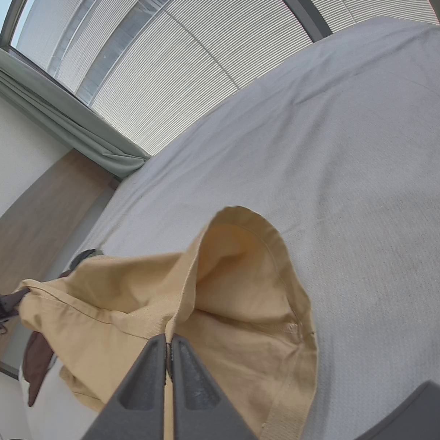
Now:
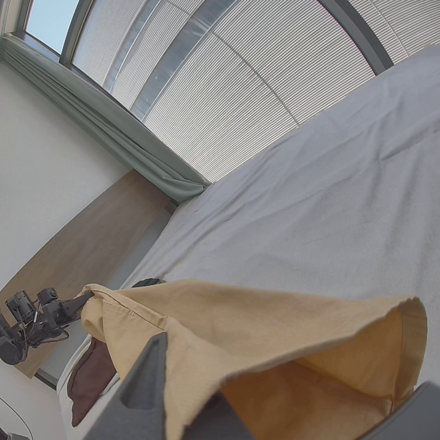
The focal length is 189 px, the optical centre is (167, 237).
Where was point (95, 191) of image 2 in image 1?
[35, 174]
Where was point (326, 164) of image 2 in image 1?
[245, 118]
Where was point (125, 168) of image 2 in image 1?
[65, 148]
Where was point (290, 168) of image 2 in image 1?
[216, 129]
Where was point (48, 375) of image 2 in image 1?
[9, 366]
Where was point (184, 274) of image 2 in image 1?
[116, 239]
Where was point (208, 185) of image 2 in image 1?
[148, 158]
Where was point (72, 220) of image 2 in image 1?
[12, 205]
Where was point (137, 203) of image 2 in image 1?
[79, 182]
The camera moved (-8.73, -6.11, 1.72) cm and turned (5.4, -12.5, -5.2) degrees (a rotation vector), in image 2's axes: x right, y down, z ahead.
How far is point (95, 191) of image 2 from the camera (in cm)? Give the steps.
Same point in image 1: (35, 174)
Lens distortion: too large to triangulate
Estimated depth ~ 126.2 cm
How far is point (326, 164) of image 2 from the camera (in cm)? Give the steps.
Same point in image 1: (245, 118)
Lens distortion: too large to triangulate
Estimated depth ~ 38.0 cm
